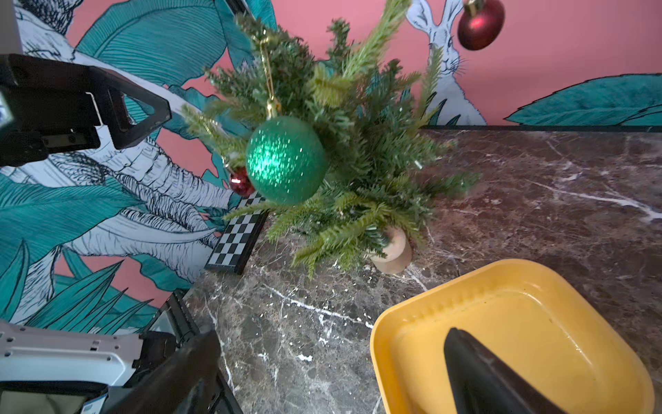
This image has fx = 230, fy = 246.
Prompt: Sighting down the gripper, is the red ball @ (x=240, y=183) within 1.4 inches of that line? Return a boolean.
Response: false

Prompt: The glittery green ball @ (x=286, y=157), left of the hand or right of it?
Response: left

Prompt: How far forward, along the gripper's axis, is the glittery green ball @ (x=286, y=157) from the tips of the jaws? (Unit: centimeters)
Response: 8.2 centimeters

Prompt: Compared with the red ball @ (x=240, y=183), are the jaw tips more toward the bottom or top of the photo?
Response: bottom

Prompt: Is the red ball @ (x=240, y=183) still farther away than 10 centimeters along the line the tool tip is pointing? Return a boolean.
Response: true

